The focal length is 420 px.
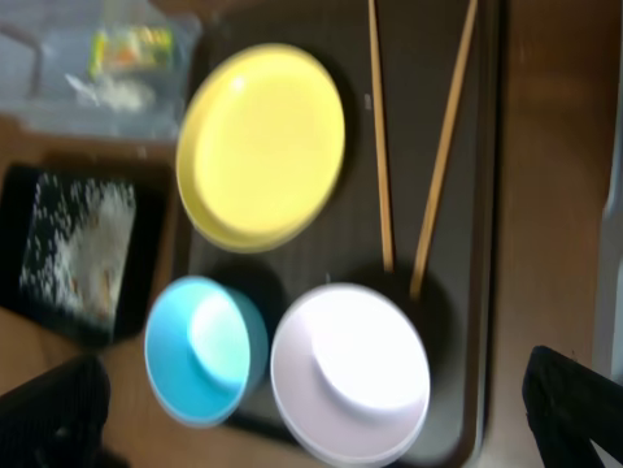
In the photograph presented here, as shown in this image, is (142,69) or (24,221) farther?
(24,221)

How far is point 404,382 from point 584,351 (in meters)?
0.12

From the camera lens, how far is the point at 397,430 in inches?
11.31

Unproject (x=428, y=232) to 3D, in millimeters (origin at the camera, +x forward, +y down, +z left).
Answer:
(317, -2, -88)

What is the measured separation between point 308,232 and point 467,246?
0.435 ft

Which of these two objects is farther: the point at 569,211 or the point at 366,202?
the point at 366,202

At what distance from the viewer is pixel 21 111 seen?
1.816 feet

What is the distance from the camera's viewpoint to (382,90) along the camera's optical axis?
0.35 metres

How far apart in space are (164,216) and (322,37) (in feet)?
0.80

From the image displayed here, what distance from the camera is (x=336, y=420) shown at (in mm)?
322

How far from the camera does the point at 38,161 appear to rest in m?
0.58

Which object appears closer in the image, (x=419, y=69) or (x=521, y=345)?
(x=521, y=345)

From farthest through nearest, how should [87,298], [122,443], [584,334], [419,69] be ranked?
[87,298], [122,443], [419,69], [584,334]

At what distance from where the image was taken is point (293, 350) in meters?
0.34

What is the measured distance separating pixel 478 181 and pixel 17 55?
0.62 m

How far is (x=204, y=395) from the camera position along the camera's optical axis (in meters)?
0.38

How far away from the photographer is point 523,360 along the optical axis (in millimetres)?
284

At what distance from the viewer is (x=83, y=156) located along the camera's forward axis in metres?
0.53

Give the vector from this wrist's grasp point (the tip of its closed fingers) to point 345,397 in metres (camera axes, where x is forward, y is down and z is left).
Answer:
(0.238, 0.094, -0.028)

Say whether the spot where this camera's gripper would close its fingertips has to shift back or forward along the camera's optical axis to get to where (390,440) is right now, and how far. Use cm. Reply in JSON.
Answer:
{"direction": "forward", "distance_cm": 18.9}

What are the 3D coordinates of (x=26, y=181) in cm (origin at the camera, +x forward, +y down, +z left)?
(55.9, -7.1, 38.4)

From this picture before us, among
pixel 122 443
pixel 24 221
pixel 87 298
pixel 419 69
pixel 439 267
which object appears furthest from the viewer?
pixel 24 221

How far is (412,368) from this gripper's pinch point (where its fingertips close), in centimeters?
23.0

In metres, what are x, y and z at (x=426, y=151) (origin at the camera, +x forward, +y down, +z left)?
(0.326, -0.064, -0.089)

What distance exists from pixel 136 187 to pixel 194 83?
0.13 metres

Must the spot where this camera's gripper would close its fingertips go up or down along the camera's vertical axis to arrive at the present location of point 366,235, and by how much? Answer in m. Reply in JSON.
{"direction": "up", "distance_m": 0.033}

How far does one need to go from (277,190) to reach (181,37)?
216mm
